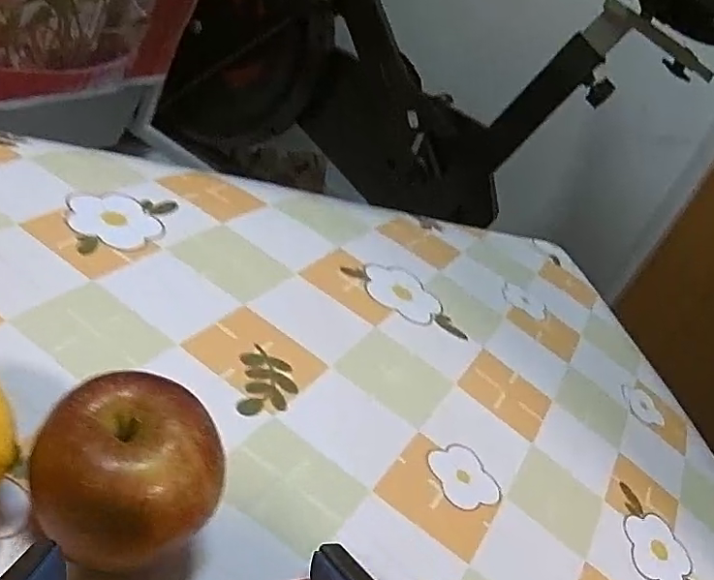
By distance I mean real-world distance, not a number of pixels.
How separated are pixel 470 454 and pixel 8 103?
3.089ft

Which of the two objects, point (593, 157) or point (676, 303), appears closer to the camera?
point (676, 303)

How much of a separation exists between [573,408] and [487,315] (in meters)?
0.085

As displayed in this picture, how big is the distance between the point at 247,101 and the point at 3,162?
101.9 centimetres

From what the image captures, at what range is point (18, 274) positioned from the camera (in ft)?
1.031

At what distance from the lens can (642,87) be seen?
1.292m

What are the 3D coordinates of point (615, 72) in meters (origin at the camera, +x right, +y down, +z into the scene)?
(0.515, -0.425, 1.304)

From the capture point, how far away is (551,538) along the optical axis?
34.0cm

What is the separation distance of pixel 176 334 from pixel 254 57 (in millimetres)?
1095

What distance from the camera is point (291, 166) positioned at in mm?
1472

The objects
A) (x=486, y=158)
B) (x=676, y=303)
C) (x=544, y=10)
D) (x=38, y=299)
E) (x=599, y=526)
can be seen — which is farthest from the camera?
(x=544, y=10)

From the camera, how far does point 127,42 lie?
45.16 inches

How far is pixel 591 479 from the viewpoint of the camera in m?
0.395

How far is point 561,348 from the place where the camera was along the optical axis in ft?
1.648

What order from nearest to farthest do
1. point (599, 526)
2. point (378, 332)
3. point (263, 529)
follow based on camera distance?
1. point (263, 529)
2. point (599, 526)
3. point (378, 332)

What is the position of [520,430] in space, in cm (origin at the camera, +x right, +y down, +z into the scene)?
(9.4, 7.6, 39.8)

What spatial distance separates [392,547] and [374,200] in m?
1.079

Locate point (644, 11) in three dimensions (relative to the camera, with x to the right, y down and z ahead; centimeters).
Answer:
(46.2, -43.3, 100.5)

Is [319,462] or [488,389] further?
[488,389]

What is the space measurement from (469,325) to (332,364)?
130 mm

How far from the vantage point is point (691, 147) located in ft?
4.216

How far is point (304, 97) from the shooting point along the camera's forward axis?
4.351 feet

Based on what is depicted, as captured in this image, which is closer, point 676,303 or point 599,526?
point 599,526
